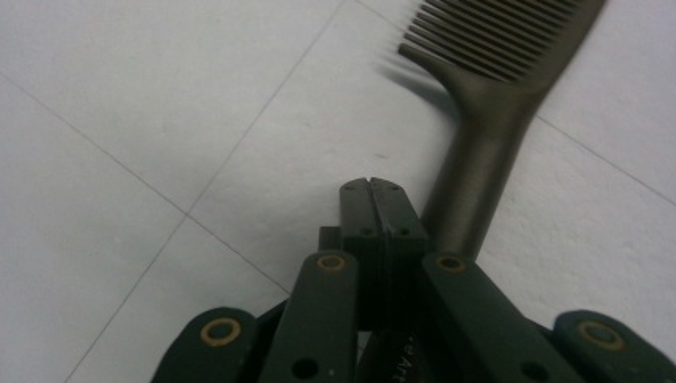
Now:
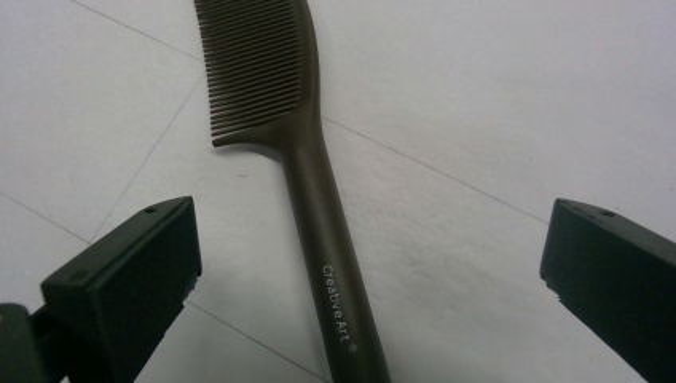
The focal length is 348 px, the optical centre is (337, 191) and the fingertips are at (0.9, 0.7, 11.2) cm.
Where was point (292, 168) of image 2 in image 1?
[464, 145]
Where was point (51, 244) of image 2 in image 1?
[143, 210]
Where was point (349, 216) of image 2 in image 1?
[514, 226]
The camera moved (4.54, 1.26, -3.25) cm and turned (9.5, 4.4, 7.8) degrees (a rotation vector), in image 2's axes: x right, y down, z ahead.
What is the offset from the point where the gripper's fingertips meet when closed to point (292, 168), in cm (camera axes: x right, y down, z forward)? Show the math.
Same point in image 1: (464, 145)
Lens distortion: small
With the camera's turn undone = (464, 145) rotated by (-9.5, -4.4, -7.8) degrees = (430, 189)
Parallax in x = 430 - 292 = 138 px
Pixels from centre = 430 - 337 = 93 px
Depth = (focal length × move right - pixels from centre × move ahead) / parallax = (348 × 4.54 - 93 × (-3.25)) / 138 = (1579.92 - (-302.25)) / 138 = 1882.17 / 138 = 13.6 cm
Right of the camera = (x - centre x) × depth / focal length = (292 - 337) × 13.6 / 348 = -1.8 cm
Down from the camera = (y - centre y) × depth / focal length = (168 - 191) × 13.6 / 348 = -0.9 cm
Offset = (right, down, depth) - fingertips = (-1.8, -0.9, 13.6) - (0.9, 0.7, 11.2) = (-2.7, -1.6, 2.4) cm
Between the fingers? no
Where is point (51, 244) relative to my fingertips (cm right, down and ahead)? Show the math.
Same point in image 1: (143, 210)
Lens distortion: small
With the camera's turn undone = (143, 210) rotated by (-9.5, -4.4, -7.8) degrees = (109, 302)
Parallax in x = 109 - 51 = 58 px
Pixels from centre = 109 - 337 = -228 px
Depth = (focal length × move right - pixels from centre × move ahead) / parallax = (348 × 4.54 - (-228) × (-3.25)) / 58 = (1579.92 - 741) / 58 = 838.92 / 58 = 14.5 cm
Right of the camera = (x - centre x) × depth / focal length = (51 - 337) × 14.5 / 348 = -11.9 cm
Down from the camera = (y - centre y) × depth / focal length = (244 - 191) × 14.5 / 348 = 2.2 cm
Offset = (right, down, depth) - fingertips = (-11.9, 2.2, 14.5) - (0.9, 0.7, 11.2) = (-12.8, 1.5, 3.3) cm
Between the fingers? no
